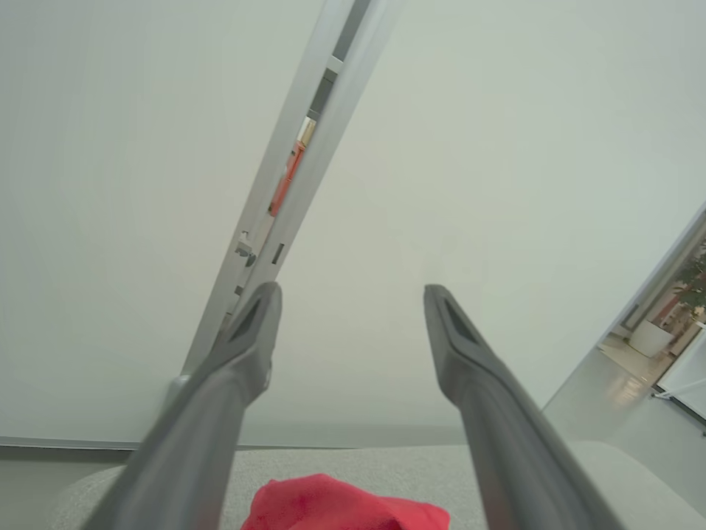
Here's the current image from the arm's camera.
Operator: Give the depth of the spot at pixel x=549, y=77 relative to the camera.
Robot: approx. 57.9 centimetres
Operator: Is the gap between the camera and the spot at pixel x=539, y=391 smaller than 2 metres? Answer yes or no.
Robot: yes
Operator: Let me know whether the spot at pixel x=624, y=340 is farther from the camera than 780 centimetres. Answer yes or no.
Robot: no
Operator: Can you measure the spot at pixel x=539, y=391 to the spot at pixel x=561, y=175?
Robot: approx. 67.6 centimetres
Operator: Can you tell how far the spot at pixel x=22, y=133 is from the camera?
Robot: approx. 35.4 centimetres
